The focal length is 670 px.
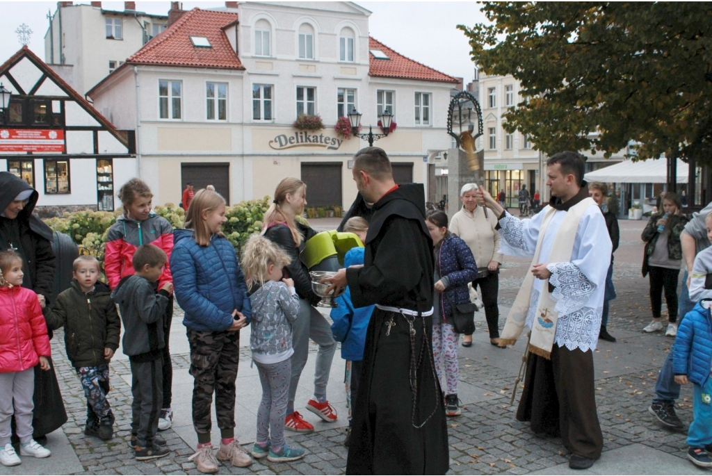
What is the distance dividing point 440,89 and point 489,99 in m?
17.5

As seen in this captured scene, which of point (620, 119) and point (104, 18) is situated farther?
point (104, 18)

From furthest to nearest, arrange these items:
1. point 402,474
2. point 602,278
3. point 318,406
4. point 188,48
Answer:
point 188,48
point 318,406
point 602,278
point 402,474

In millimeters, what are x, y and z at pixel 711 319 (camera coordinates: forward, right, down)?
(4652, 2470, 565)

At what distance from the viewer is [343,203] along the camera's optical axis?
37500 millimetres

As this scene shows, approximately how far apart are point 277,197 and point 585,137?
790cm

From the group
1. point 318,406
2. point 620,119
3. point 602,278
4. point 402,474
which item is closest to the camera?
point 402,474

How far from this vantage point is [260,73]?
33781 mm

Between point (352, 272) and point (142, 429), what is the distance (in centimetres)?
213

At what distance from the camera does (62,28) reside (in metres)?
48.7

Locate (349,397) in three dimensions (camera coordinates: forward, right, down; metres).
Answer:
(5.10, -0.05, 1.21)

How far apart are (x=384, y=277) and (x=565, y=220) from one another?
1884mm

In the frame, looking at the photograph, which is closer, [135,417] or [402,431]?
[402,431]

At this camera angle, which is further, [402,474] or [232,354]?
[232,354]

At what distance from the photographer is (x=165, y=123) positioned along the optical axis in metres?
31.8

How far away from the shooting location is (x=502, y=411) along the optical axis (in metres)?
5.74

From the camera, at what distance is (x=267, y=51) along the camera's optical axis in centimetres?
3409

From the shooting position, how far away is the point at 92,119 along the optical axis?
1243 inches

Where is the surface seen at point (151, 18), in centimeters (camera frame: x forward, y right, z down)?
(5097, -1553, -1672)

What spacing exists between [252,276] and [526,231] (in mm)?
2237

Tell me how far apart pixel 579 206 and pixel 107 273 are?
3669mm

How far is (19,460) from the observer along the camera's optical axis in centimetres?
463

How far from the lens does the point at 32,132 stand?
30.5 metres
